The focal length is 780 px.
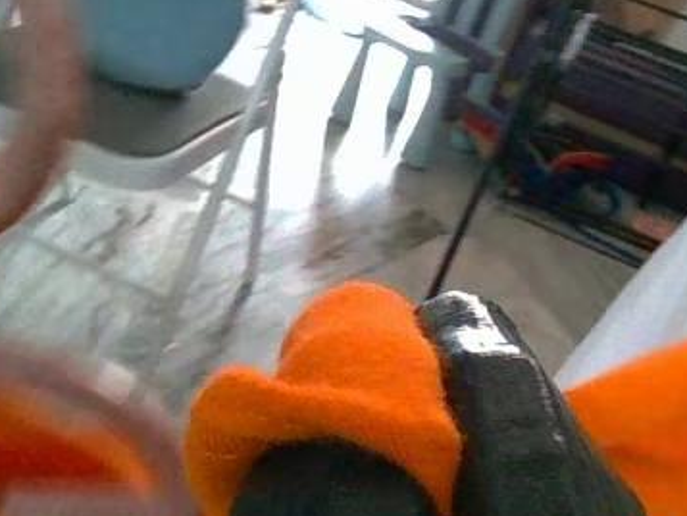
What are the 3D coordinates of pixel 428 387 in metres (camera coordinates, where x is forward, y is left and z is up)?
(0.068, -0.007, -0.011)

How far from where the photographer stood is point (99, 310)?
3.866 ft

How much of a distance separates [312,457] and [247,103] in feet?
3.244

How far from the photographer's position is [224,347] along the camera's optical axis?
1191 mm

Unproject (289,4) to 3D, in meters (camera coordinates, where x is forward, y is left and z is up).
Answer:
(1.004, 0.068, 0.321)

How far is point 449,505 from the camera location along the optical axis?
2.43 inches

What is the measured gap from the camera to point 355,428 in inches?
2.36

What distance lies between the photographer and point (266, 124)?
1.070 metres

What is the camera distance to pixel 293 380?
68 mm

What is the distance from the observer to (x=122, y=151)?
89.0cm

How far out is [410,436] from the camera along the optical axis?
0.200 ft

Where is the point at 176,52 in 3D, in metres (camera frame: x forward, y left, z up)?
(0.981, 0.208, 0.254)

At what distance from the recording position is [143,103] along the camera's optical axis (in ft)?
3.212
